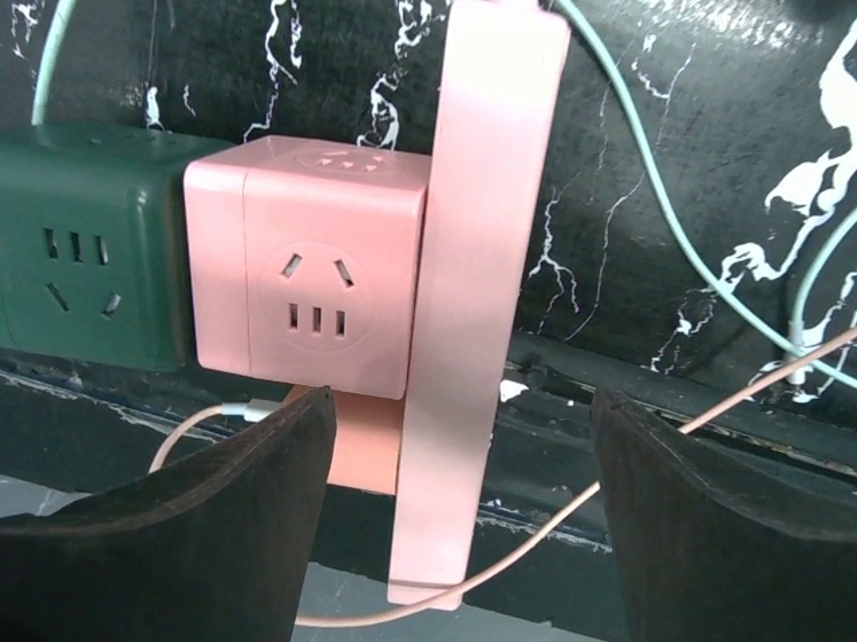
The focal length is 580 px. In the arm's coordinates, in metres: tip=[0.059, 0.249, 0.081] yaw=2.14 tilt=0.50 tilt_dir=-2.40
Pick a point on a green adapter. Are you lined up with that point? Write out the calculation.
Green adapter: pixel (56, 194)
Spot straight below the gripper: (467, 371)
Error right in the picture ~ -0.095 m
Error up in the picture ~ 0.051 m
Picture right, in the arm's axes = (cos(yaw), sin(yaw)) = (cos(2.14), sin(2.14)) = (-0.539, 0.842)
Picture up, in the arm's axes = (-sin(yaw), cos(yaw)) = (-0.842, -0.539)
Move = error right * picture right + error up * picture up = -0.095 * (-0.539, 0.842) + 0.051 * (-0.842, -0.539) = (0.008, -0.107) m
New position = tip + move = (0.059, 0.249) + (0.008, -0.107) = (0.067, 0.142) m
Distance to move = sqrt(0.008**2 + (-0.107)**2) = 0.107 m
Lined up (within 0.02 m)? 0.107 >= 0.02, so no
